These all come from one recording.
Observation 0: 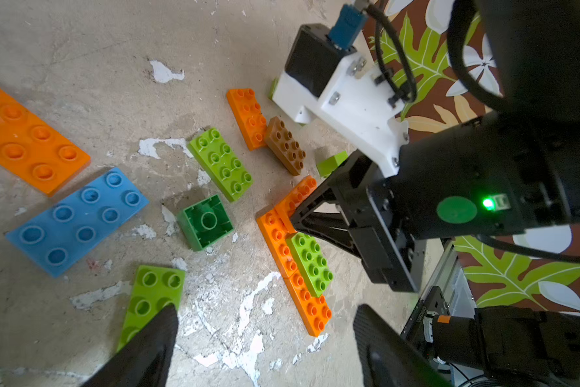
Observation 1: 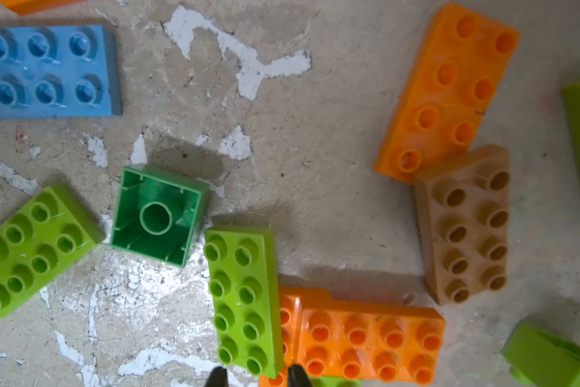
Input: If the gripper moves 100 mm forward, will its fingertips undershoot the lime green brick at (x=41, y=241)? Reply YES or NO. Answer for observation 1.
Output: NO
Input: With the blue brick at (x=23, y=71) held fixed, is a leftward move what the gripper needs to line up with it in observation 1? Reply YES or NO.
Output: YES
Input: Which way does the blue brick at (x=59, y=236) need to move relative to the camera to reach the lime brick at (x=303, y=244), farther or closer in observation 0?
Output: farther
